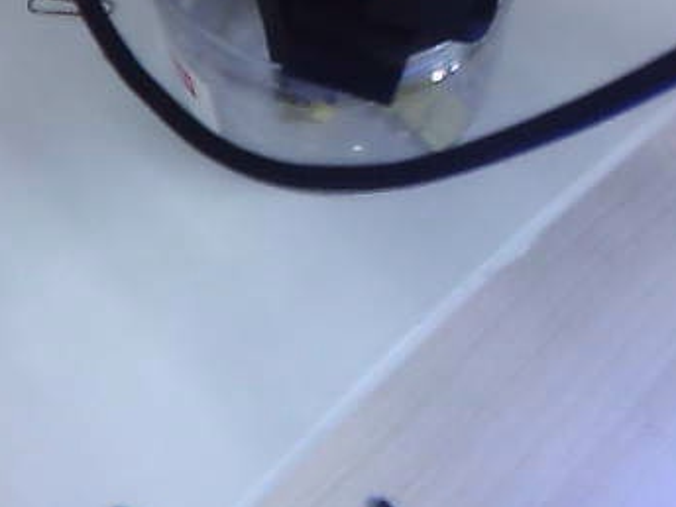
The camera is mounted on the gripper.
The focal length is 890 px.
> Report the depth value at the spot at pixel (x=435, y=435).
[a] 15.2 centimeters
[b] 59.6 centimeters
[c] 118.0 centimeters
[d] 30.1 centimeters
d
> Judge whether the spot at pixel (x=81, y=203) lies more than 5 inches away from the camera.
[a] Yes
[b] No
a
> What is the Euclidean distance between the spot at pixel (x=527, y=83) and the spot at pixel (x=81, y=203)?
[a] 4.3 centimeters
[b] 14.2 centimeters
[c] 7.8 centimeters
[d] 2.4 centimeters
b
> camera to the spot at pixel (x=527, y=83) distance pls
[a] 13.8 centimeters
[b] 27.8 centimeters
b
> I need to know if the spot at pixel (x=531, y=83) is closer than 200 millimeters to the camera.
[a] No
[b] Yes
a
